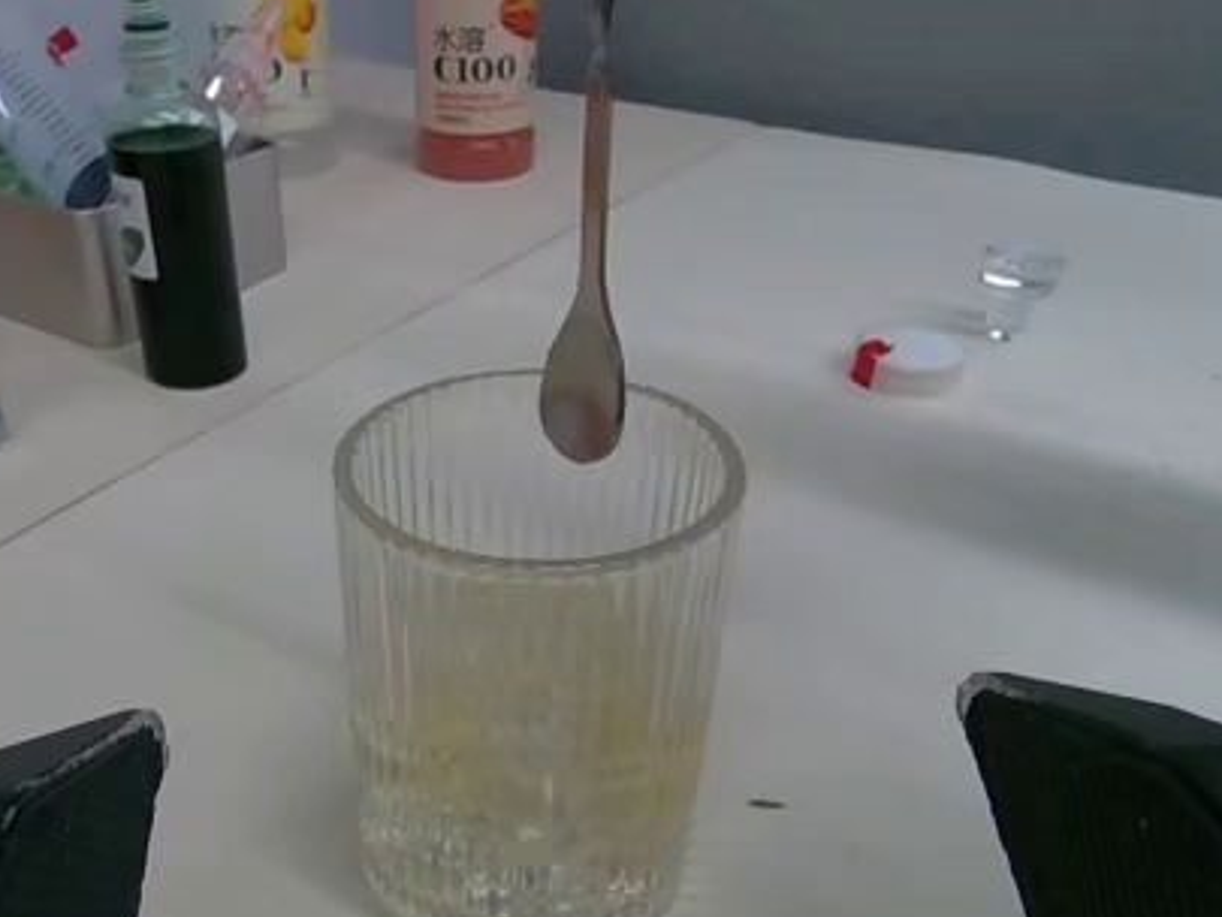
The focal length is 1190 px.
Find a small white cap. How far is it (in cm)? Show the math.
Position in the image: (900, 360)
Opposite edges: (855, 361), (964, 361)
Span in the image = 964 − 855 = 109 px
Physical span ≈ 3.7 cm
Depth = focal length × physical span / span in the image = 1190 × 3.7 / 109 = 40.4 cm
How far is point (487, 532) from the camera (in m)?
0.234
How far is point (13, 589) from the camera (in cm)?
33.9
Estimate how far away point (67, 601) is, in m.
0.333
